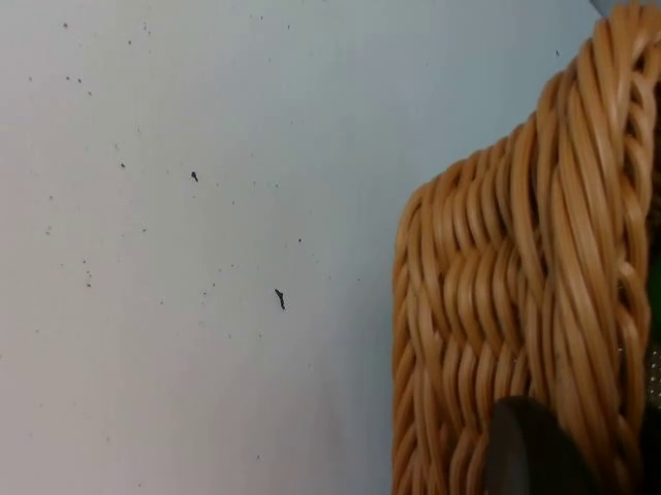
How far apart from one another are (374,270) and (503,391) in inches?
7.63

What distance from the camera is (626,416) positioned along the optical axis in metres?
0.115

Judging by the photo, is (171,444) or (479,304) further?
(171,444)

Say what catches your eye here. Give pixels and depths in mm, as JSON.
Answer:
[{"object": "basket", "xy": [537, 289], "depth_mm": 126}, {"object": "speckled table", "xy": [186, 248], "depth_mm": 241}]

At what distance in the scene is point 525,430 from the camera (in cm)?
9.9

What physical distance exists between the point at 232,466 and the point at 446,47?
0.342m

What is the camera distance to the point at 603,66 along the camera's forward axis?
12.2 cm

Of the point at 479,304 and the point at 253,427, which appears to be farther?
the point at 253,427

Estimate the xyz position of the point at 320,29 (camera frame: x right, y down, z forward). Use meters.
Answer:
(-0.007, -0.125, 0.345)

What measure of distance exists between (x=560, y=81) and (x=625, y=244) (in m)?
0.037

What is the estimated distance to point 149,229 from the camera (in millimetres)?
231

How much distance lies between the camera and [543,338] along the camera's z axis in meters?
0.120

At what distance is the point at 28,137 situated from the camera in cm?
20.5

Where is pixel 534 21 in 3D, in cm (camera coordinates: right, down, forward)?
(19.0, -22.6, 60.6)

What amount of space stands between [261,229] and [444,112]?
0.710 ft

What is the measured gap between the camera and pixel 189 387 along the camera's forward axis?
0.230 meters

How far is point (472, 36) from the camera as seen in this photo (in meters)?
0.497

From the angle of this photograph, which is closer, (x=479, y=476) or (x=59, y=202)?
(x=479, y=476)
